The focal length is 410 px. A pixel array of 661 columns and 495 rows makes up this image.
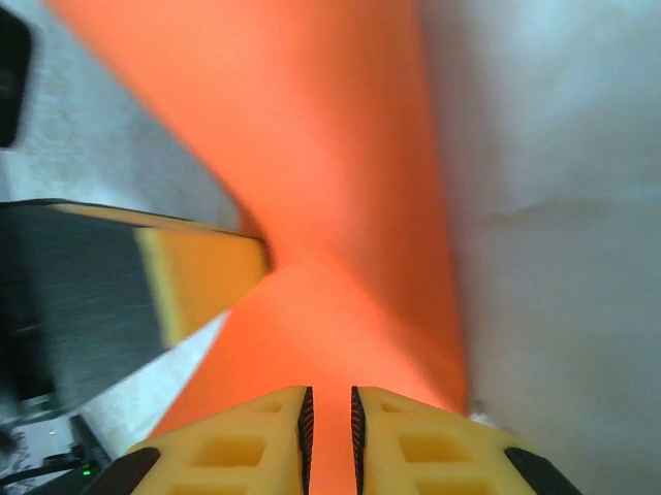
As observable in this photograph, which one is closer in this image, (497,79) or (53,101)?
(497,79)

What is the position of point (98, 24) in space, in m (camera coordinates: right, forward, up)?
(-0.122, 0.211, 0.120)

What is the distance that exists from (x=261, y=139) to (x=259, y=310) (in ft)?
0.202

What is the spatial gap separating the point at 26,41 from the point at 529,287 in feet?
0.563

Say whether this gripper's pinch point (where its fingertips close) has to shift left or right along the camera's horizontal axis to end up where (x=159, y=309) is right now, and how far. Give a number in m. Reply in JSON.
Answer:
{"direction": "left", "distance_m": 0.048}

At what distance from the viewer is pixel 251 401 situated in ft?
0.265

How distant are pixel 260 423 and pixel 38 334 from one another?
80mm

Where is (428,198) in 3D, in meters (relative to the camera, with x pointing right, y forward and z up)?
(0.022, 0.093, 0.012)

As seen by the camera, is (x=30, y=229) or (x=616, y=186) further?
(x=30, y=229)

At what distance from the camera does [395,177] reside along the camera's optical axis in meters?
0.098

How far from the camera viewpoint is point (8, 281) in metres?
0.108

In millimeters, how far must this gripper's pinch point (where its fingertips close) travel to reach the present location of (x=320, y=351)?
37

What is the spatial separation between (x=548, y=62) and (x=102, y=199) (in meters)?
0.262

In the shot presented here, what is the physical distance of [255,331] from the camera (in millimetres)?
155

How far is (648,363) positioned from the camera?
0.069 meters

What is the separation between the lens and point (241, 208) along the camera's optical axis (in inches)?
5.79

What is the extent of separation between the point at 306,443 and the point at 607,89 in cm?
8.8

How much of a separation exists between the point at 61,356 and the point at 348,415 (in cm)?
8.5

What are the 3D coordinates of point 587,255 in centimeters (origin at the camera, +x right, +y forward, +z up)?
(4.6, 7.2, -0.1)

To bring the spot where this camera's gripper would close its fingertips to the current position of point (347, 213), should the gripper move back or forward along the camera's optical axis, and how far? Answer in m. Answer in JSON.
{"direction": "forward", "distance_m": 0.018}

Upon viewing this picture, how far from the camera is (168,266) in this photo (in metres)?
0.112

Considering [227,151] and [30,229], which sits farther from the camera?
[227,151]

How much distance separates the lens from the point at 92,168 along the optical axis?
0.856 feet

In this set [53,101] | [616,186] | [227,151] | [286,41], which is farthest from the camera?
[53,101]

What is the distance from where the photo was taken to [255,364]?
16.0 centimetres

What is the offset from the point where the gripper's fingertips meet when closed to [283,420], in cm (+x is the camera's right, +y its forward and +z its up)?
(-0.9, -2.1, 0.5)

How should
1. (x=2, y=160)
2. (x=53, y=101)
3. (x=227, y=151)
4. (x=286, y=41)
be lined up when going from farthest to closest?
1. (x=2, y=160)
2. (x=53, y=101)
3. (x=227, y=151)
4. (x=286, y=41)
